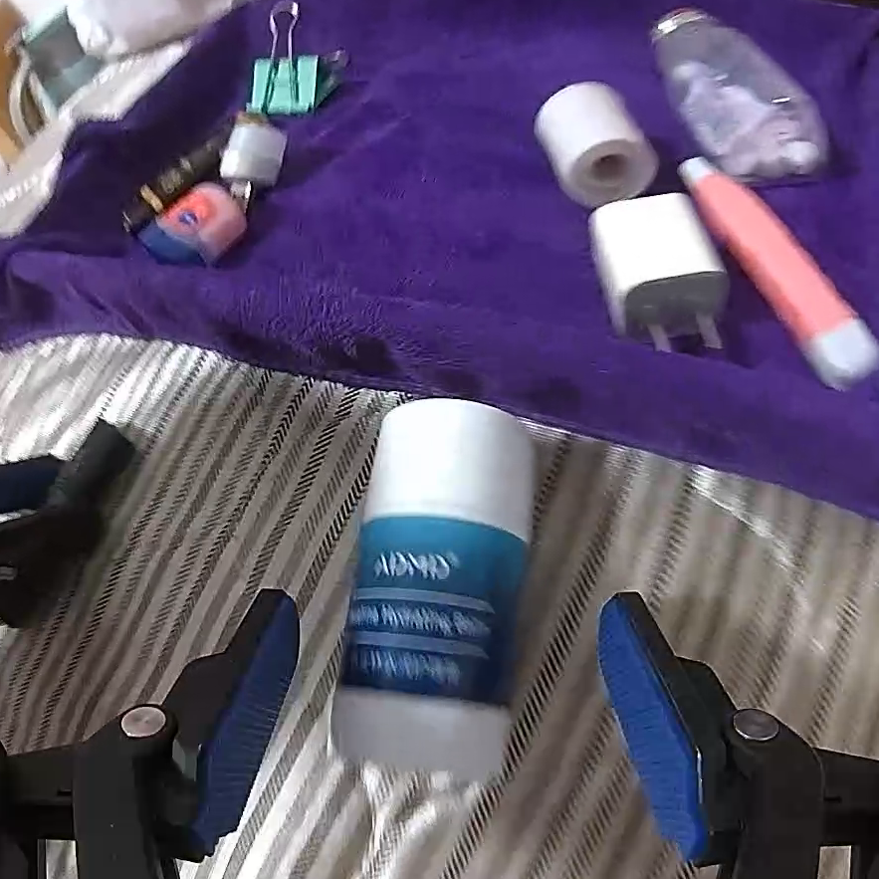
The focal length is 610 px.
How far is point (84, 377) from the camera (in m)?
0.21
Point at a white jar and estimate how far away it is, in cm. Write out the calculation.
Pixel: (445, 521)
Endpoints: (358, 574), (517, 599)
Size in the image = √((517 - 358)² + (599 - 574)²) = 161 px
Actual size ≈ 3.2 cm
Distance = focal length · actual size / size in the image = 610 · 3.2 / 161 = 12.1 cm
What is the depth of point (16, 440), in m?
0.21
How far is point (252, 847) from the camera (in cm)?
12.3
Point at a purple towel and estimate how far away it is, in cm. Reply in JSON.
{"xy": [417, 251], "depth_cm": 18.8}
